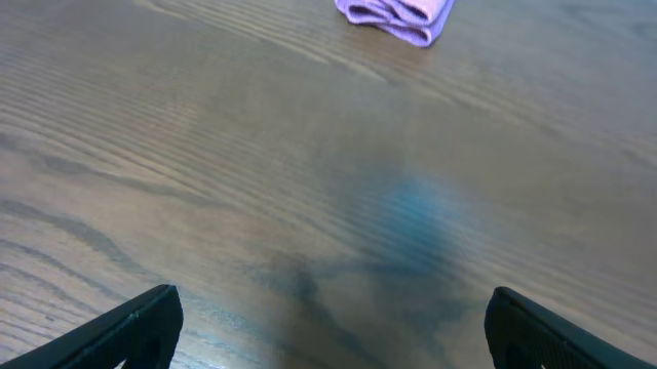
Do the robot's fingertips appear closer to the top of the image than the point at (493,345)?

yes

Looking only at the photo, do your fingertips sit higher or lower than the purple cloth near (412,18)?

lower

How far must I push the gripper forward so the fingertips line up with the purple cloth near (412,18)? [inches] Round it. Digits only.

12

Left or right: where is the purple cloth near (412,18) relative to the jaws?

right

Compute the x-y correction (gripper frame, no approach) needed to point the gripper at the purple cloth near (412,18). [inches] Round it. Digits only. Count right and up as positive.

(3, 3)

